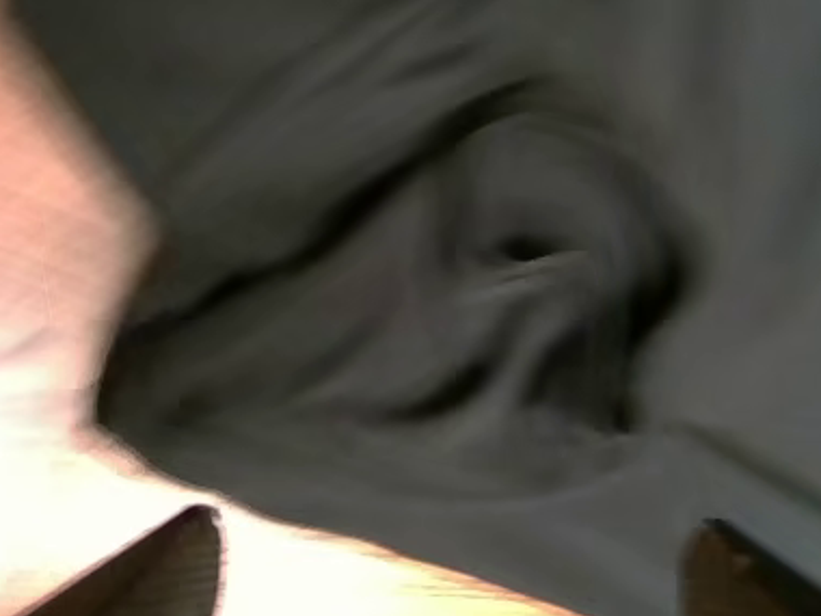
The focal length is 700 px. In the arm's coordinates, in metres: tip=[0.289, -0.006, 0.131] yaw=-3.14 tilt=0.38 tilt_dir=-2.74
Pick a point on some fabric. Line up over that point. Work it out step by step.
Fabric: pixel (640, 260)
Going straight down, the gripper lands at: (300, 271)
Offset right in the image ≈ 0.126 m
Offset up in the image ≈ -0.005 m
Image right, in the arm's axes = (cos(yaw), sin(yaw)) = (cos(-3.14), sin(-3.14)) = (-1.000, -0.002)
Image up, in the arm's axes = (-sin(yaw), cos(yaw)) = (0.002, -1.000)
Move = offset right × image right + offset up × image up = 0.126 × (-1.000, -0.002) + (-0.005) × (0.002, -1.000) = (-0.126, 0.005) m
Target = tip + move = (0.289, -0.006) + (-0.126, 0.005) = (0.163, -0.001) m
Length of the move = √((-0.126)² + 0.005²) = 0.126 m
Already lined up (within 0.02 m)? 0.126 ≥ 0.02, so no
